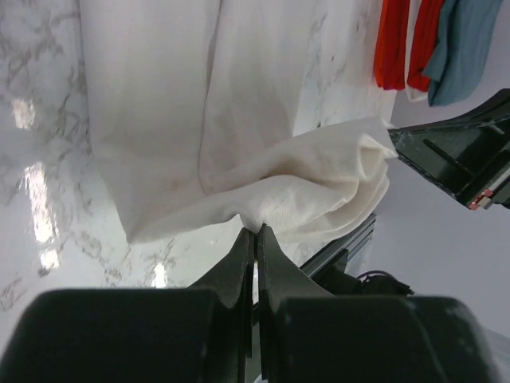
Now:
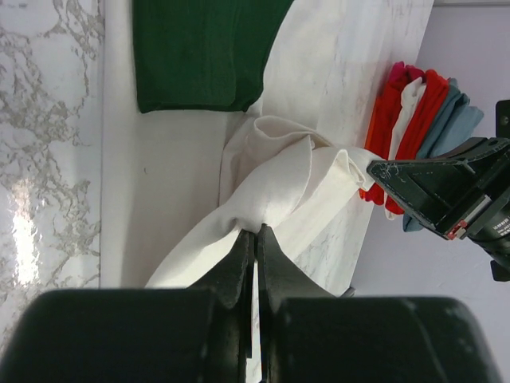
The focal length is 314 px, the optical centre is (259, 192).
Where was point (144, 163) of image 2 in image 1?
out of view
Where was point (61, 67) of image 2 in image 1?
out of view
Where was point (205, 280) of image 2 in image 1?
on the gripper
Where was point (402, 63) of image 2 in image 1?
out of view
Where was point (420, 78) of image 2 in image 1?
out of view
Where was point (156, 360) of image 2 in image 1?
on the gripper
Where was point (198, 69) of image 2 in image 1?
out of view
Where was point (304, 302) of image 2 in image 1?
on the gripper
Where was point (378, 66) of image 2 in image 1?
out of view
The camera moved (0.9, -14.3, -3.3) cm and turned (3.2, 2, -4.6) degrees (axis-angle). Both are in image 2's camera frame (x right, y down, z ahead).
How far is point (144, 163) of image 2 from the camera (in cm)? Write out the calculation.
Match in image 1: out of view, so can't triangulate
Depth by eye ≈ 19.6 cm
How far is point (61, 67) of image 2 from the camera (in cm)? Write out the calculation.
Match in image 1: out of view, so can't triangulate
Depth by eye ≈ 14.5 cm
